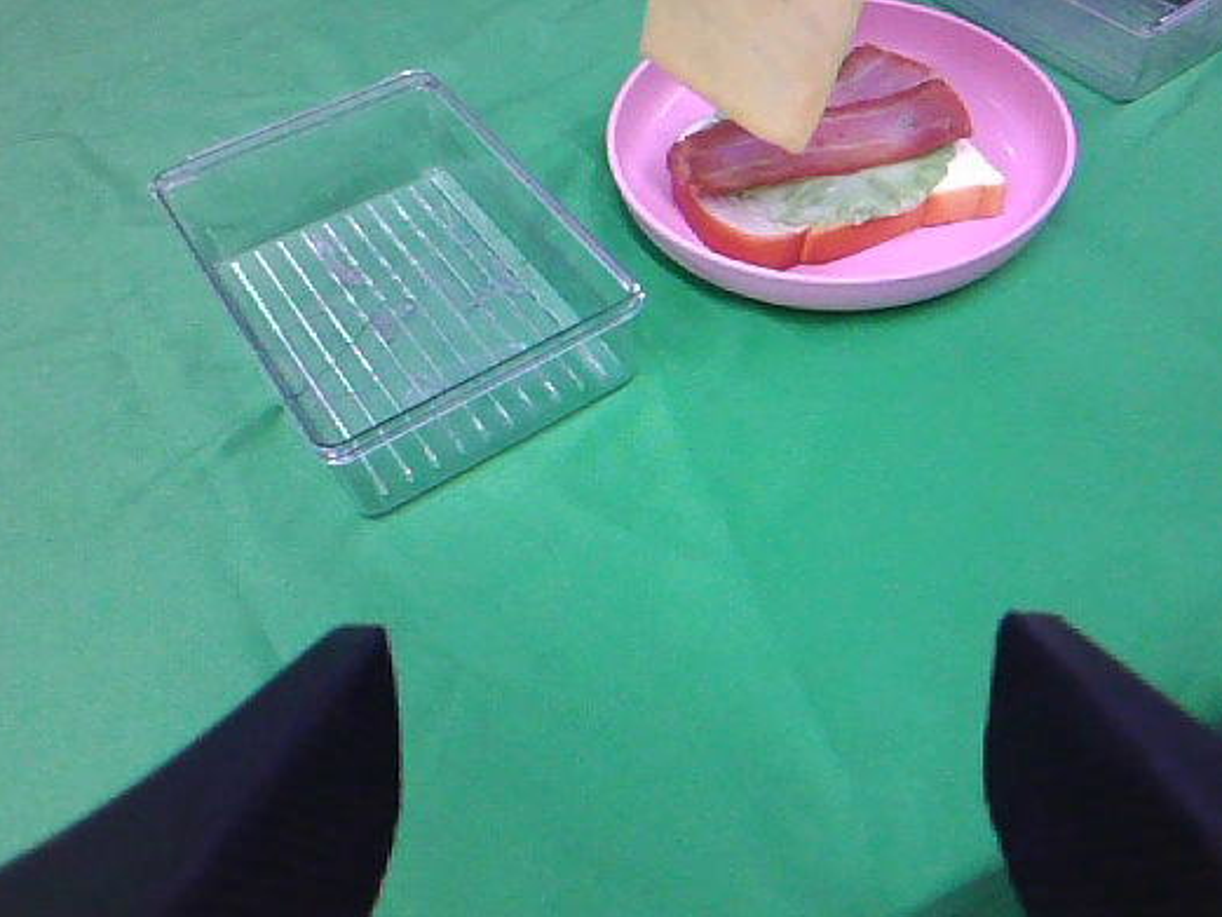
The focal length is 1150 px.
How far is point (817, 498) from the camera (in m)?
0.432
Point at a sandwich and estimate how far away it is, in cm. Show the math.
Location: (887, 167)
Edge pixels: (706, 245), (964, 111)
Size in pixels = √((964 - 706)² + (245 - 111)²) = 291 px
Real size ≈ 13.4 cm
Depth = focal length × real size / size in pixels = 1150 × 13.4 / 291 = 53.0 cm
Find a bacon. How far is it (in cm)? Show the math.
Location: (913, 120)
Edge pixels: (671, 169), (965, 110)
Size in pixels = √((965 - 671)² + (169 - 110)²) = 300 px
Real size ≈ 13.6 cm
Depth = focal length × real size / size in pixels = 1150 × 13.6 / 300 = 52.1 cm
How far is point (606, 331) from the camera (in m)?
0.439
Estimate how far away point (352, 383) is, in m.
0.478
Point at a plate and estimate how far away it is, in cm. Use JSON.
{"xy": [1023, 120], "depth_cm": 54.6}
